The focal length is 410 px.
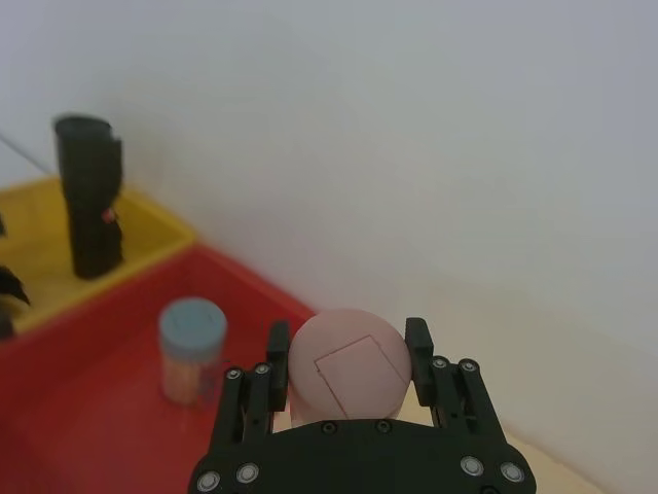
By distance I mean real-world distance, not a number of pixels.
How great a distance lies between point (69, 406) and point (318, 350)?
0.851 ft

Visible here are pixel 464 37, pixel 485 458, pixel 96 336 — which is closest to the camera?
pixel 485 458

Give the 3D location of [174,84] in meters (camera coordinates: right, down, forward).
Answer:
(-0.145, -0.150, 0.370)

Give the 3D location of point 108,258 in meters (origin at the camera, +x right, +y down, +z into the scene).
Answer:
(-0.222, 0.012, 0.400)

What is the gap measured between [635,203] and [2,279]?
1.479 ft

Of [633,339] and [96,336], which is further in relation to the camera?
[96,336]

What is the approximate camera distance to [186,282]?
39.4 centimetres

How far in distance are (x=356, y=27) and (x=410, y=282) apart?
0.20 metres

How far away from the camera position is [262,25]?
1.010ft

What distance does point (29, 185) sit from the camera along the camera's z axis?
0.38 m

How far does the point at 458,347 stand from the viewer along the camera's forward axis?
13.16 inches

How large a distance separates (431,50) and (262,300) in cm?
24.2

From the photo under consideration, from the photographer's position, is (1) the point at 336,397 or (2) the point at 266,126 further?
(2) the point at 266,126

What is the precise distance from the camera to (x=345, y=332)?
0.519ft

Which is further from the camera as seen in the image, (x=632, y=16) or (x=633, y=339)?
(x=633, y=339)

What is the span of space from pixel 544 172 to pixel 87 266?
0.40 meters

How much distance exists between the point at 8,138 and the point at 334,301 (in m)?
0.50

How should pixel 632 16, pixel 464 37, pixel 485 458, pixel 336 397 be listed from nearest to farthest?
pixel 485 458
pixel 336 397
pixel 632 16
pixel 464 37

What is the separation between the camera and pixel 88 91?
0.42 metres

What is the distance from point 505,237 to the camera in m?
0.28

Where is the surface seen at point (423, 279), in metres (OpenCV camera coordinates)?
(0.075, 0.026, 0.329)

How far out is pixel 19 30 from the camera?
0.44 m

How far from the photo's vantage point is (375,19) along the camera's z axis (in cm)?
27.1
